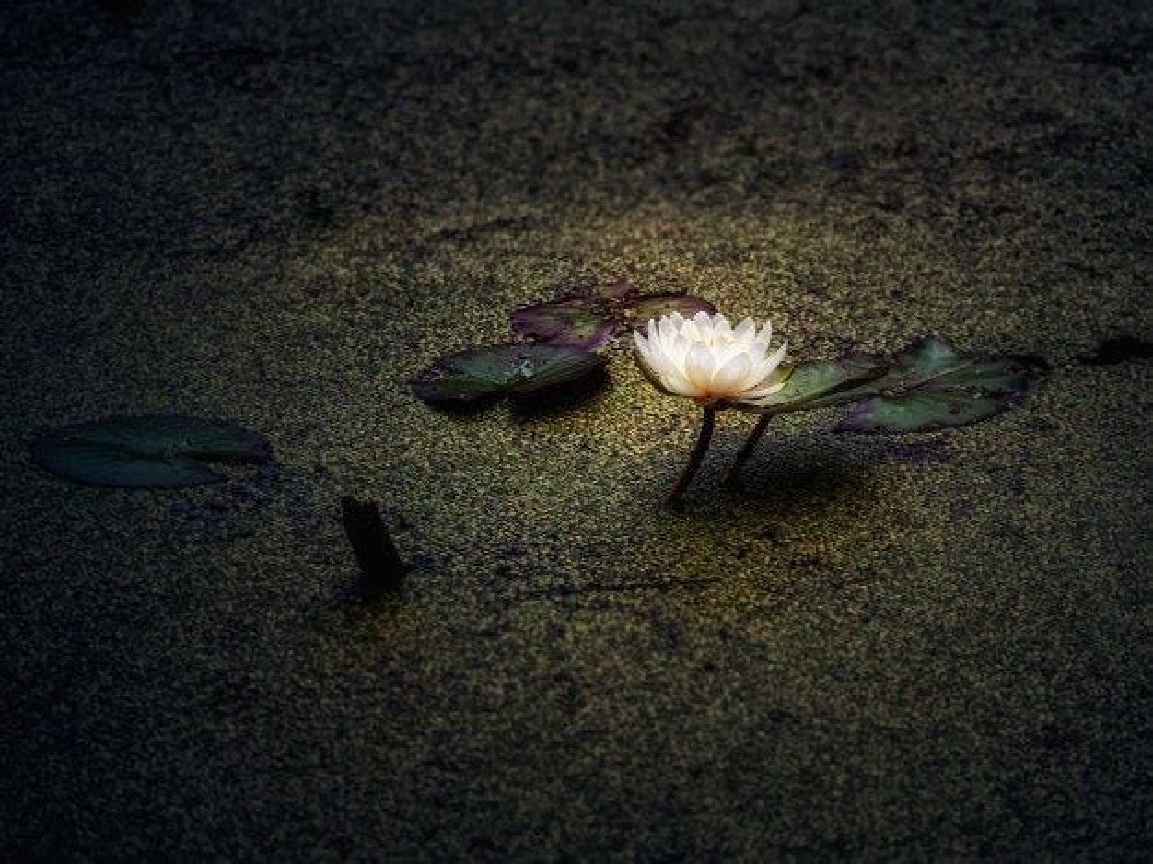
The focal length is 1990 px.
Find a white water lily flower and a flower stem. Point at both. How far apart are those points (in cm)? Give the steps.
White water lily flower: at (711, 358), depth ≈ 148.2 cm
Flower stem: at (693, 459), depth ≈ 153.4 cm
Gap in the image plane ≈ 7.7 cm
Depth gap = 153.4 - 148.2 = 5.2 cm
Distance = √(gap in the image plane² + depth gap²) = √(7.7² + 5.2²) = 9.3 cm
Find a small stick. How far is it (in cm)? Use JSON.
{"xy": [371, 548], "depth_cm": 147.1}
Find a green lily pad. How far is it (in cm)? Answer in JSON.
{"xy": [148, 450], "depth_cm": 160.1}
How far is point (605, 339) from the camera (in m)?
1.70
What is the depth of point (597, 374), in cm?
170.9
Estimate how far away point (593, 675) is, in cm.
141.8
